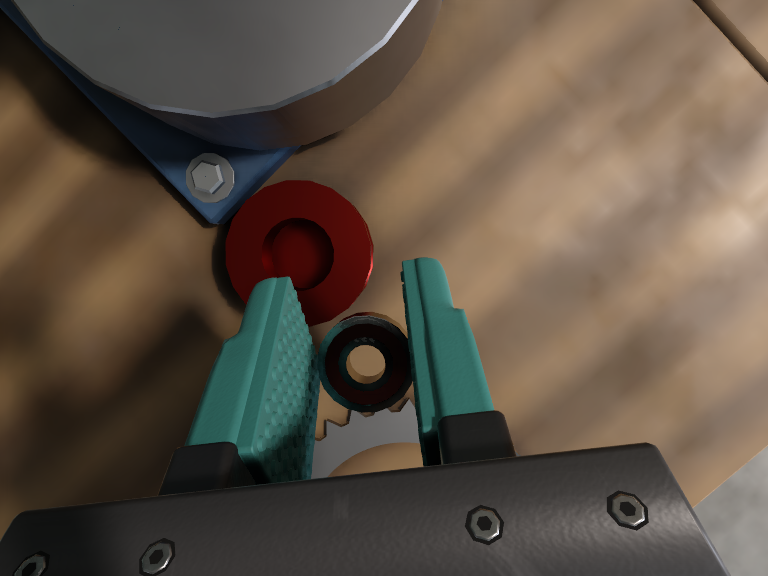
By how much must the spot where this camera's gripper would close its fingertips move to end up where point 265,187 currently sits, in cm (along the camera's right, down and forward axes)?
(-4.0, -5.0, 5.0)

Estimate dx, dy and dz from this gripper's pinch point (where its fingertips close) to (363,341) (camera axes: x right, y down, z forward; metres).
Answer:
(0.001, 0.007, 0.005)

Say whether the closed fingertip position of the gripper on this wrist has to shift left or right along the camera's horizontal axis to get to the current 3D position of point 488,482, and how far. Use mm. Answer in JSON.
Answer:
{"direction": "right", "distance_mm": 22}

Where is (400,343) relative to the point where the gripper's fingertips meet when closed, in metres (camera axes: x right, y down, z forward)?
(0.013, 0.008, 0.005)

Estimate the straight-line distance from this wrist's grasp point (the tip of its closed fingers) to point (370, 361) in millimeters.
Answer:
77

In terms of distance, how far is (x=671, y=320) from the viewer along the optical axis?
19.7 cm

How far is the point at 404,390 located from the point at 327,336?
0.028 meters

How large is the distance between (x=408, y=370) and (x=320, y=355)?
0.027m

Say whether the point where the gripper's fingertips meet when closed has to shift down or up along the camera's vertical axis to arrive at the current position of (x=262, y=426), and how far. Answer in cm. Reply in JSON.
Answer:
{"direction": "down", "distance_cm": 1.7}

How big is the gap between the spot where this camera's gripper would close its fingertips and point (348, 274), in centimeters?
5.4

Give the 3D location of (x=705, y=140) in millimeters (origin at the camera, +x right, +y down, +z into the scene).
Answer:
(135, -62, 190)

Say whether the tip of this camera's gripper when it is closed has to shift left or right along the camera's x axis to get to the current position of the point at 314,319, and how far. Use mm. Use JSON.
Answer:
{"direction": "left", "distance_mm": 21}

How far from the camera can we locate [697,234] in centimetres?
19.3

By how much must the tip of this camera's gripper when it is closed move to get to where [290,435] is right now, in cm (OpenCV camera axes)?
(-1.3, 2.4, -3.0)

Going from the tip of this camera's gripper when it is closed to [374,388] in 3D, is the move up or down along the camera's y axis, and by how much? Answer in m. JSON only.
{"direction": "down", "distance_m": 0.021}

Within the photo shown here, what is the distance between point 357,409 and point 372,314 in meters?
0.029

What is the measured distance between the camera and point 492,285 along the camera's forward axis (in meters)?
0.199

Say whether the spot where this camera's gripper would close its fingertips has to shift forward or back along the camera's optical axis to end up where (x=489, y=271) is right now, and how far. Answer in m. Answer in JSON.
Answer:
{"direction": "forward", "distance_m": 0.067}

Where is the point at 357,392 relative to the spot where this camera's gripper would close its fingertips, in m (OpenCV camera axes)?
(0.000, 0.023, 0.007)

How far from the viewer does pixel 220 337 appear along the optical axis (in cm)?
20.6
